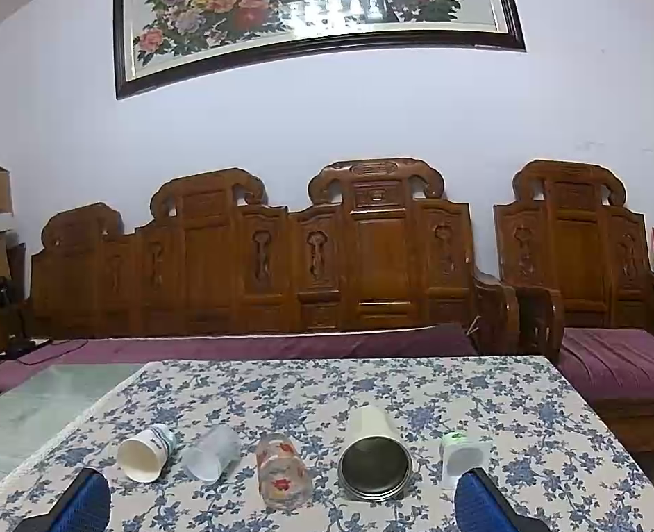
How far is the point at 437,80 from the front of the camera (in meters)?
1.607

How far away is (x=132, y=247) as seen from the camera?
181.3 cm

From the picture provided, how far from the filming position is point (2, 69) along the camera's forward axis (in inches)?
73.91

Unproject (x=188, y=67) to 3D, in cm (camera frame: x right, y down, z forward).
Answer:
(-58.9, -93.2, 173.5)

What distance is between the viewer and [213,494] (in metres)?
0.488

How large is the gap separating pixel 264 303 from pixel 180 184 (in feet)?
2.136

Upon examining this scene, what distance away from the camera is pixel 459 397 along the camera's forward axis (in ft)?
2.431

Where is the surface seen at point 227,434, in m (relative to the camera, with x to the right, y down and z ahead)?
(-0.142, 0.238, 0.565)

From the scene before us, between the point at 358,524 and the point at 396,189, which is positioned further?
the point at 396,189

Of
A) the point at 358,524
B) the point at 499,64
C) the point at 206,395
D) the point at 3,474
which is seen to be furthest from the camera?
the point at 499,64

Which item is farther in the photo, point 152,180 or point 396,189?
point 152,180

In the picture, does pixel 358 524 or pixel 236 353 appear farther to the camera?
pixel 236 353

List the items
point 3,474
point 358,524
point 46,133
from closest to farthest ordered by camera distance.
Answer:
1. point 358,524
2. point 3,474
3. point 46,133

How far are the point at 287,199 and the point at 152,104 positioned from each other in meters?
0.805

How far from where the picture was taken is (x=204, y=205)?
1.766 metres

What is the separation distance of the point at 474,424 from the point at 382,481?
23.2 centimetres

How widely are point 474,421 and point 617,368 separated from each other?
2.199 ft

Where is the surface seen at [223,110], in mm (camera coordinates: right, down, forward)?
(-424, -691, 1745)

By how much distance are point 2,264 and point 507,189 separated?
2435 millimetres

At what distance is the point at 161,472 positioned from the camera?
0.535m

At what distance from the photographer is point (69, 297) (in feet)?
6.084

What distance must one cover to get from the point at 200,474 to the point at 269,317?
3.793 ft

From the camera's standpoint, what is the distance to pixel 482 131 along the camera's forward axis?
1599mm
